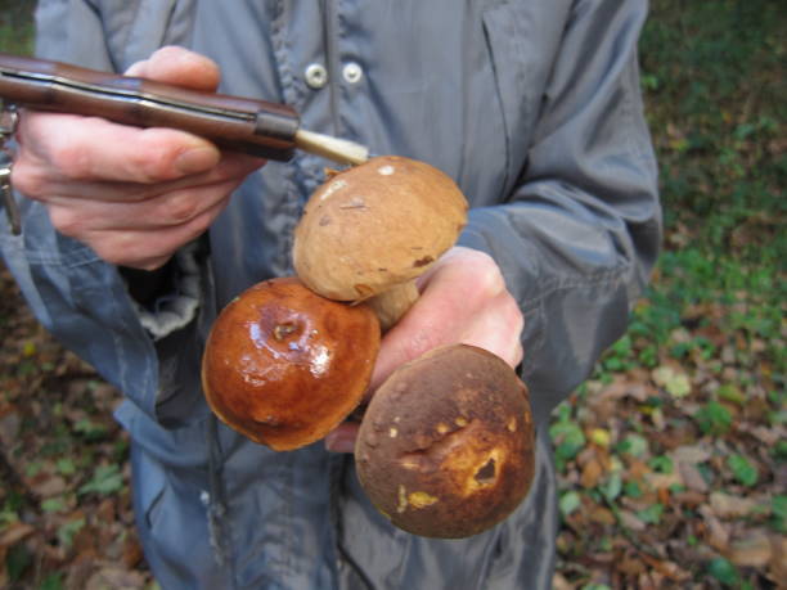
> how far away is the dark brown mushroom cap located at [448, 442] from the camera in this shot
35 centimeters.
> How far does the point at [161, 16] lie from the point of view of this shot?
44 centimeters.
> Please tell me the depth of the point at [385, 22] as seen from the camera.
46 centimeters.
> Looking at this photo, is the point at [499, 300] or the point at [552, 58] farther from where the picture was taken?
The point at [552, 58].
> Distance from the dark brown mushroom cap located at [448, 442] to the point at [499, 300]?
8 centimeters.
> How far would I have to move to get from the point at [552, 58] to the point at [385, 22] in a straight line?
11 centimeters.
